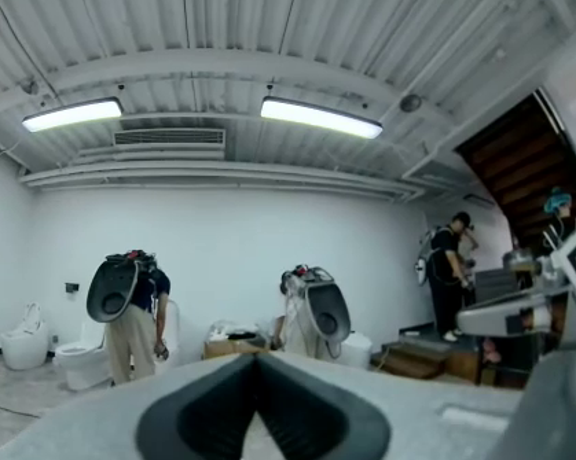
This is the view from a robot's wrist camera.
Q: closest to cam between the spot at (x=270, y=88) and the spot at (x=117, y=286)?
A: the spot at (x=117, y=286)
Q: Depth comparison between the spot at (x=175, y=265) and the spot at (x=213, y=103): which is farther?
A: the spot at (x=175, y=265)
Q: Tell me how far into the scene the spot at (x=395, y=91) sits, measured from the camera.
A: approx. 170 centimetres
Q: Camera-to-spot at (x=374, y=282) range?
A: approx. 292 centimetres
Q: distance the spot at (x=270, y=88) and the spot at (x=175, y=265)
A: approx. 211 centimetres
